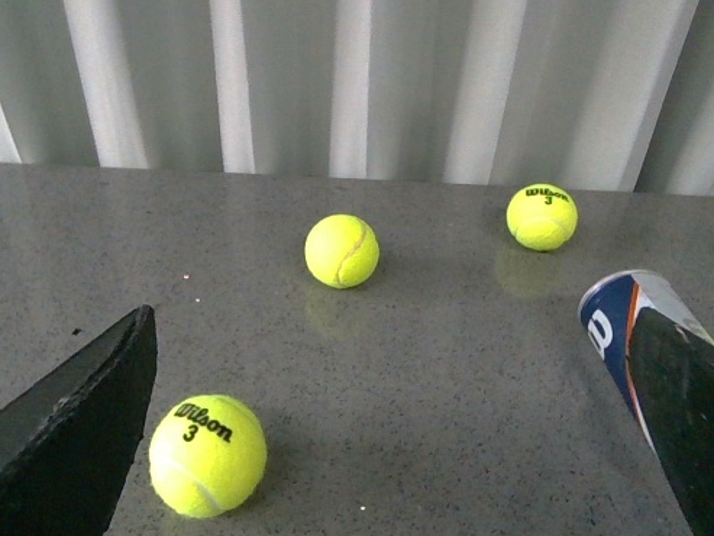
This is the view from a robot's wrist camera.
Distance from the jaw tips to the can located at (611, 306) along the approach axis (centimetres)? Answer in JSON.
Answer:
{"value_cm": 23.0}
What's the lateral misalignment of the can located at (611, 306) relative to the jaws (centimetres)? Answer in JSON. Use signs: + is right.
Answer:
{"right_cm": 18.1}
